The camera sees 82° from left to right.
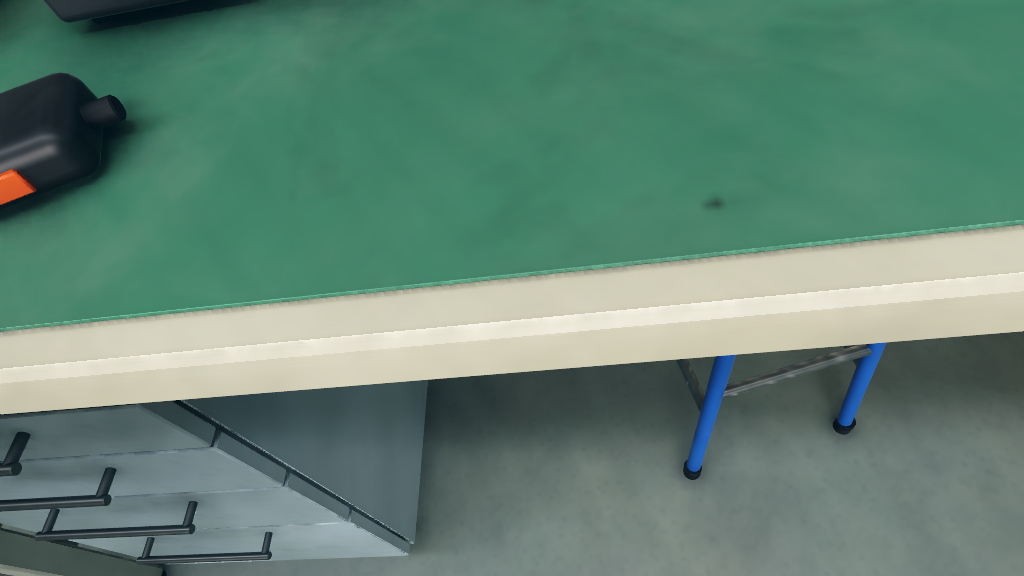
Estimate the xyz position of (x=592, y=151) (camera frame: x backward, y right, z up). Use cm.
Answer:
(-22.4, 3.0, 5.1)

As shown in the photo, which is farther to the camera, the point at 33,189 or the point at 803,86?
the point at 33,189

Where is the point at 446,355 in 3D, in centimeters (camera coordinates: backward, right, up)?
(-20.4, -2.2, -2.3)

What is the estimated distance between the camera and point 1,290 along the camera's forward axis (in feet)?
0.788

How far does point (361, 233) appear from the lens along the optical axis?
222mm

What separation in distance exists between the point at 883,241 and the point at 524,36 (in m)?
0.172

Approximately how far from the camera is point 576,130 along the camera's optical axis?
0.231 meters

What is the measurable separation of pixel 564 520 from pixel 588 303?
871 mm

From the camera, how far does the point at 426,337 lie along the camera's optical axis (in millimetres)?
197

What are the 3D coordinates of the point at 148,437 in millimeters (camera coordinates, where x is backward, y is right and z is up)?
(-473, -288, -119)

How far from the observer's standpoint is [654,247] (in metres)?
0.195

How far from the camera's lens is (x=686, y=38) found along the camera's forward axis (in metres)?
0.250

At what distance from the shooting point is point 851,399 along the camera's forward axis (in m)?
0.880

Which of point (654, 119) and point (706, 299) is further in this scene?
point (654, 119)

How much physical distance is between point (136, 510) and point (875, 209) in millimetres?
773

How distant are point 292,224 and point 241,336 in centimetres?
4.8

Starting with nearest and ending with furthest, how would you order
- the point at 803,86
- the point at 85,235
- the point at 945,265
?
the point at 945,265 → the point at 803,86 → the point at 85,235

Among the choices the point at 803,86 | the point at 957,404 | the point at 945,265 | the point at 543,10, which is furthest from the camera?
the point at 957,404

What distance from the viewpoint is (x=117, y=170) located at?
27.0 centimetres

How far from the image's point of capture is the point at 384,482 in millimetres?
842

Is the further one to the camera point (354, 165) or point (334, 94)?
point (334, 94)

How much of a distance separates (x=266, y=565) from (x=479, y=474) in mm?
394

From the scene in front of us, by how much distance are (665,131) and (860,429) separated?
3.113ft
